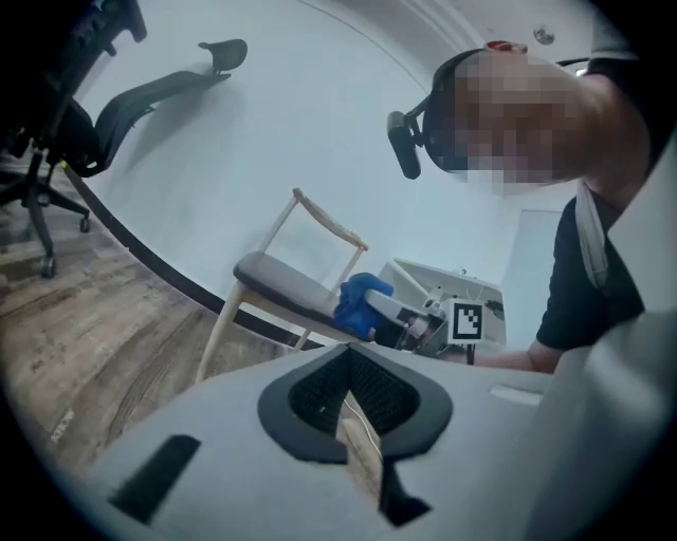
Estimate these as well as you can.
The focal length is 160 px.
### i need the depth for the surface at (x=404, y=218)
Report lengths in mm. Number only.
942

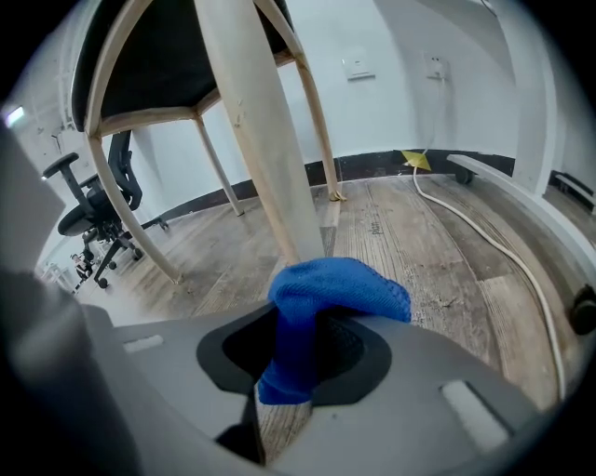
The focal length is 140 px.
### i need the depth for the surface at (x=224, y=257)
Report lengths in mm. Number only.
291

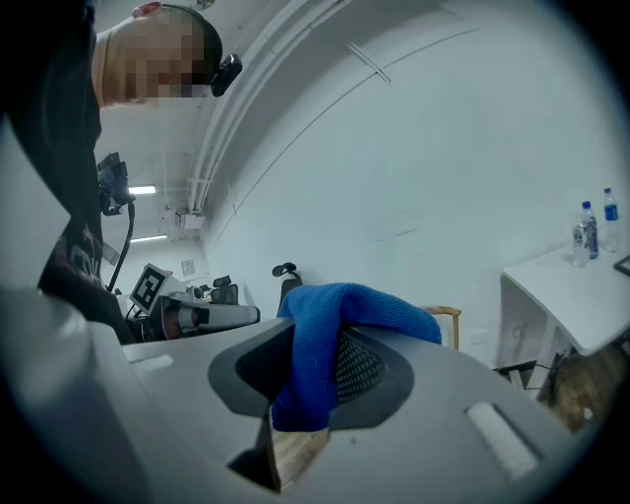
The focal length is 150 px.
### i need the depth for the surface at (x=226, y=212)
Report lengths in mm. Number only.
2433

